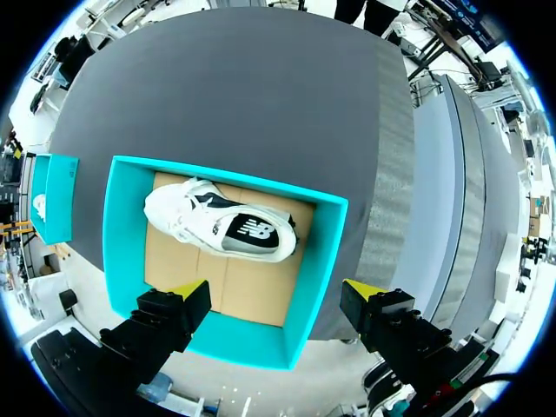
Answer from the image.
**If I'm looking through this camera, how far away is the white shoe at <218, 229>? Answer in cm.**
About 23.4 centimetres.

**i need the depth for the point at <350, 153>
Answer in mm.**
About 354 millimetres.

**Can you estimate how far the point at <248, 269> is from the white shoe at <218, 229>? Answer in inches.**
About 6.0 inches.

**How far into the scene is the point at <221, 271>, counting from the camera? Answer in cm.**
About 35.3 centimetres.

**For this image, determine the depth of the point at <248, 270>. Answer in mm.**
About 355 millimetres.

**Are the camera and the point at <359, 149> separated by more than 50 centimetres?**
No.

